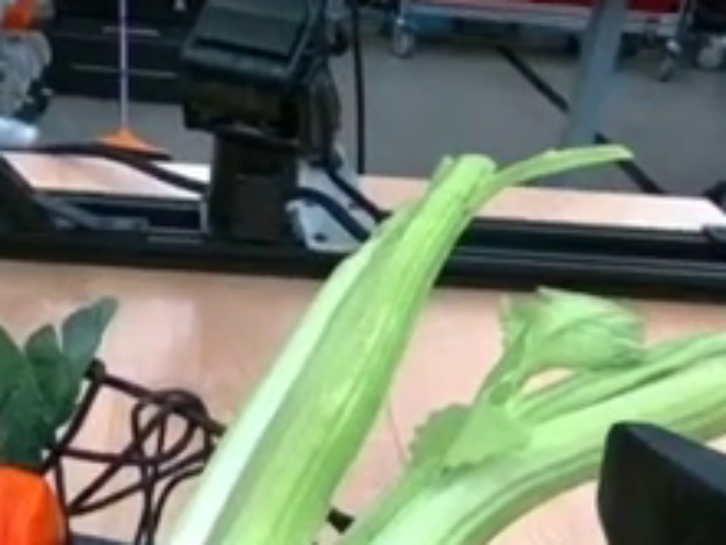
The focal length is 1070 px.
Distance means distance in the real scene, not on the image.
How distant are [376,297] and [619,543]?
17.7 cm

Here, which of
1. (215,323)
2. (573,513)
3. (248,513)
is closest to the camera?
(248,513)

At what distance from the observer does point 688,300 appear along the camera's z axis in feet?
2.340

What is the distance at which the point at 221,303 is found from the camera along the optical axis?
0.622m

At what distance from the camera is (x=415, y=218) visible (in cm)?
31.0

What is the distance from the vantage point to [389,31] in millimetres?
4124

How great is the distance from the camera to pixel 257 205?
65.7 cm

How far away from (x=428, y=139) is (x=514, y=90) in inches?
28.62

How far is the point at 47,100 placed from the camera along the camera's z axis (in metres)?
3.179

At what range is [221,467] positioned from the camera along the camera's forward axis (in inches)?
10.66

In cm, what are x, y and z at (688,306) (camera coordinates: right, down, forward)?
(19.5, 2.2, 70.7)

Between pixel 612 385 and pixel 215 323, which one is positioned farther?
pixel 215 323

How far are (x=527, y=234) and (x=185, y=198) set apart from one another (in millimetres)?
226

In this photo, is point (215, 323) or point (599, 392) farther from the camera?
point (215, 323)

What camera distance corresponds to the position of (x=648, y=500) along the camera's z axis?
0.340 feet

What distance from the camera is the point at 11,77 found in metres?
2.658

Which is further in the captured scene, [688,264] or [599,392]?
[688,264]

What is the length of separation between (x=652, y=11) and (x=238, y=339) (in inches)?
155.12

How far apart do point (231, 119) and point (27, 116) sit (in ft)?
7.841

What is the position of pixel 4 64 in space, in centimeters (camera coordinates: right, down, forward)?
(-93.1, -54.6, 265.6)

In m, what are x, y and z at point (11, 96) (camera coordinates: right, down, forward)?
(-0.910, -0.458, 2.647)

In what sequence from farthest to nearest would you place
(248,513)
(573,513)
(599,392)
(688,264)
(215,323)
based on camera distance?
1. (688,264)
2. (215,323)
3. (573,513)
4. (599,392)
5. (248,513)

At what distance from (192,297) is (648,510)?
53.6 centimetres
